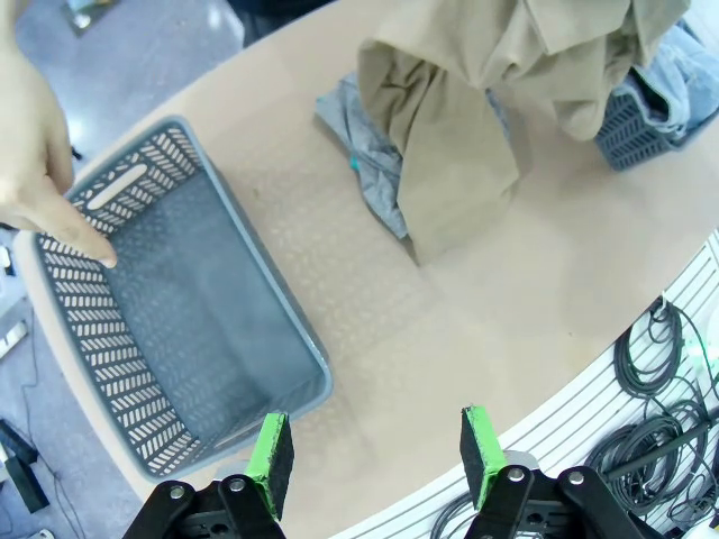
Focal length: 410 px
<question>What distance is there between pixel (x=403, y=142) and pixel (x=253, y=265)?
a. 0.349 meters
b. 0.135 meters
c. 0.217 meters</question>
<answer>c</answer>
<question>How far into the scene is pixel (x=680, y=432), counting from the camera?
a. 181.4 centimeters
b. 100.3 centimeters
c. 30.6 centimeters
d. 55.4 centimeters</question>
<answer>d</answer>
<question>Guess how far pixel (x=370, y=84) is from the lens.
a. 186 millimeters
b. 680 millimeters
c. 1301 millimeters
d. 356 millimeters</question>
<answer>d</answer>
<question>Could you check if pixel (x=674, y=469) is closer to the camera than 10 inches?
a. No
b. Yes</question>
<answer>a</answer>
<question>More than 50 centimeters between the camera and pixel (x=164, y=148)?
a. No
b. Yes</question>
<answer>a</answer>
